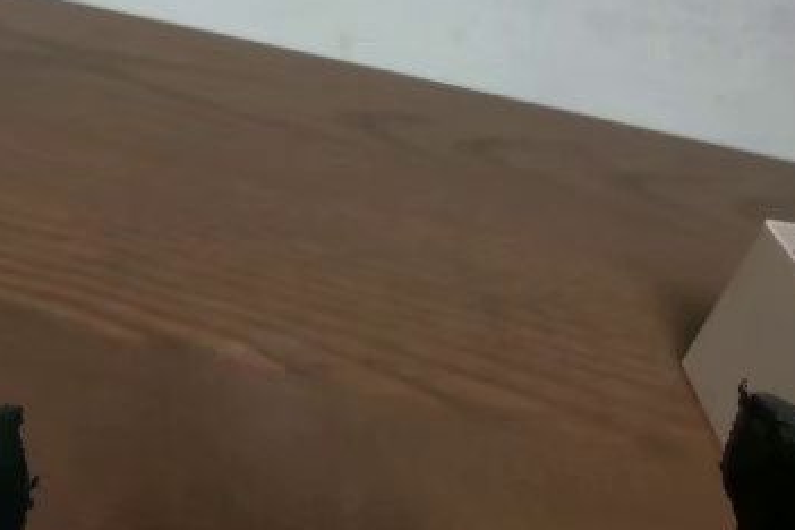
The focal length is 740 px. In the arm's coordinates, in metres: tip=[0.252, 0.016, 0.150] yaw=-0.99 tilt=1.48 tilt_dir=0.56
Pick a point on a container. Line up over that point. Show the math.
Container: at (778, 363)
Spot straight below the gripper: below the picture
Gap right in the picture ≈ 0.192 m
Gap up in the picture ≈ 0.149 m
Picture right, in the arm's axes = (cos(yaw), sin(yaw)) = (cos(-0.99), sin(-0.99)) = (0.549, -0.836)
Picture up, in the arm's axes = (-sin(yaw), cos(yaw)) = (0.836, 0.549)
Move = gap right × picture right + gap up × picture up = 0.192 × (0.549, -0.836) + 0.149 × (0.836, 0.549) = (0.230, -0.079) m
Goal = tip + move = (0.252, 0.016) + (0.230, -0.079) = (0.482, -0.063) m
Distance to move = √(0.230² + (-0.079)²) = 0.243 m
Lined up before moving (within 0.02 m)? 0.243 ≥ 0.02, so no
